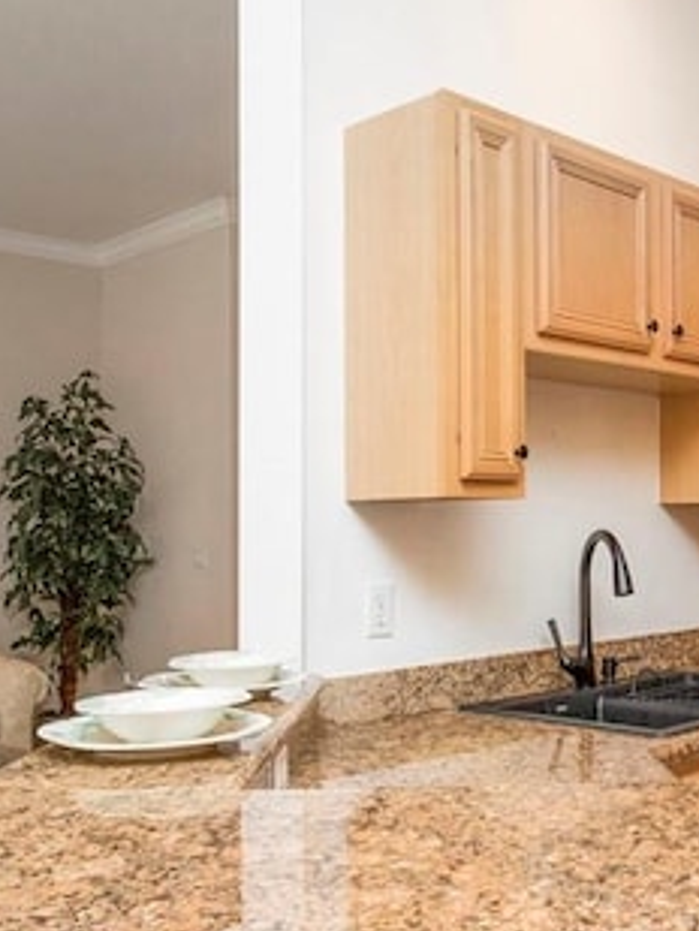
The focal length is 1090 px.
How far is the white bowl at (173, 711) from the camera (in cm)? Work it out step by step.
Endpoints: (78, 709), (249, 697)
True size ≈ 23.9 cm
Apparent size = √((249 − 78)² + (709 − 697)²) = 171 px
Depth = focal length × true size ÷ apparent size = 1090 × 23.9 ÷ 171 = 152.3 cm
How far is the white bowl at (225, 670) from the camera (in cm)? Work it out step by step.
Endpoints: (168, 663), (283, 673)
True size ≈ 20.7 cm
Apparent size = √((283 − 168)² + (673 − 663)²) = 115 px
Depth = focal length × true size ÷ apparent size = 1090 × 20.7 ÷ 115 = 196.2 cm
